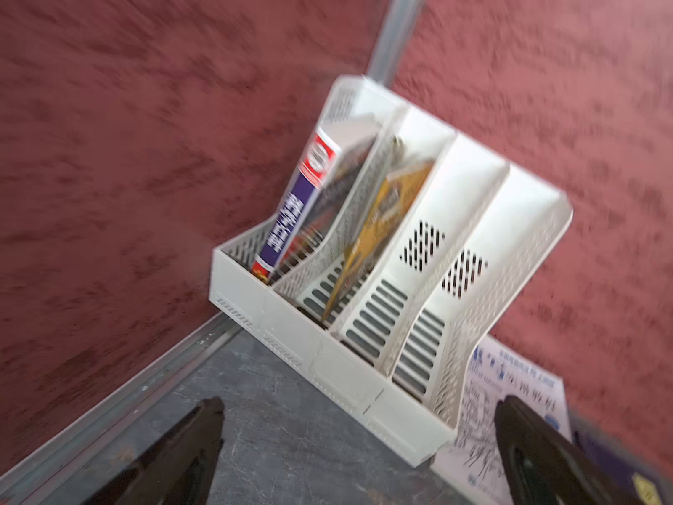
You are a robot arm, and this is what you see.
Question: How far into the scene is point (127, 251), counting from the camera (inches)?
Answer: Approximately 9.8 in

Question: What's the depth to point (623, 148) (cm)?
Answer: Approximately 32.7 cm

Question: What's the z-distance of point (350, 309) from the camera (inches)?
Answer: Approximately 16.2 in

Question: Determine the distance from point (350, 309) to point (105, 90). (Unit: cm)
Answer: Approximately 32.7 cm

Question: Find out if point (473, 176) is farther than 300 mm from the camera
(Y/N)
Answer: Y

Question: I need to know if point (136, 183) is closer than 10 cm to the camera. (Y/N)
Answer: N

